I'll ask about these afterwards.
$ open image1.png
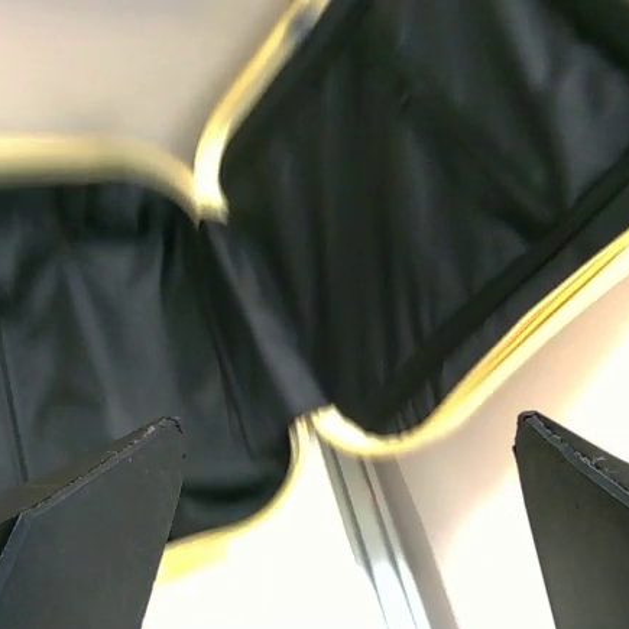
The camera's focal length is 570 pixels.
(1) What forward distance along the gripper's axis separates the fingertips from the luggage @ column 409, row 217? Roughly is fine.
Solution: 30 centimeters.
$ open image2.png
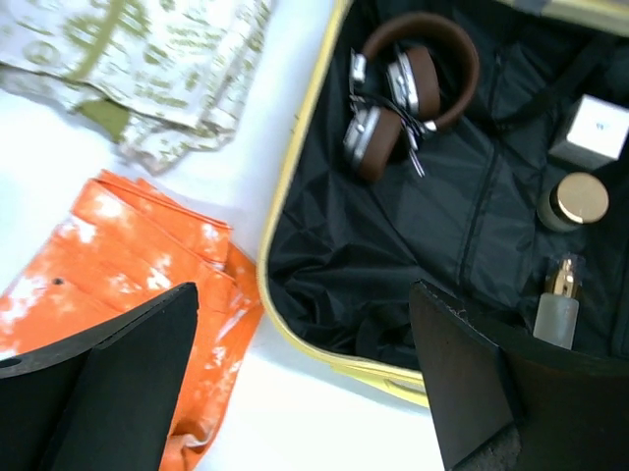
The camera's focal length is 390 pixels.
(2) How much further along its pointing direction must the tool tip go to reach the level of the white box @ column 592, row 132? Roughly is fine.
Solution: 29 centimeters.
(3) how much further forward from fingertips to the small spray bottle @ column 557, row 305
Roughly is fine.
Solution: 13 centimeters.
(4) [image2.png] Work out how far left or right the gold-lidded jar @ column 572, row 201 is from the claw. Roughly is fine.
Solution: Right: 29 centimeters.
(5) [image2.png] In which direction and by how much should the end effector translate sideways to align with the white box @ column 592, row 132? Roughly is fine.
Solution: Right: 32 centimeters.
